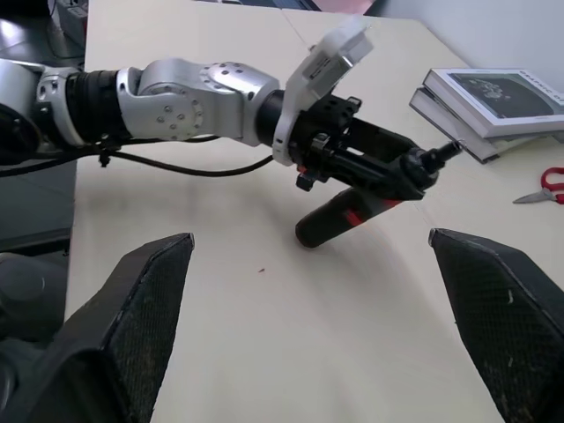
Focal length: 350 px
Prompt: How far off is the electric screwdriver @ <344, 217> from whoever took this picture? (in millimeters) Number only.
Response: 295

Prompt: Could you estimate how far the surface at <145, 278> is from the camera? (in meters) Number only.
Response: 0.07

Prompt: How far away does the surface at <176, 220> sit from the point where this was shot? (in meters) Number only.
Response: 0.34

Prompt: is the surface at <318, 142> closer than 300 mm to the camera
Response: yes

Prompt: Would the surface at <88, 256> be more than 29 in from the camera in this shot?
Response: no

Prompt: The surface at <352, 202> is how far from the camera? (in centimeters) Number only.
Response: 28

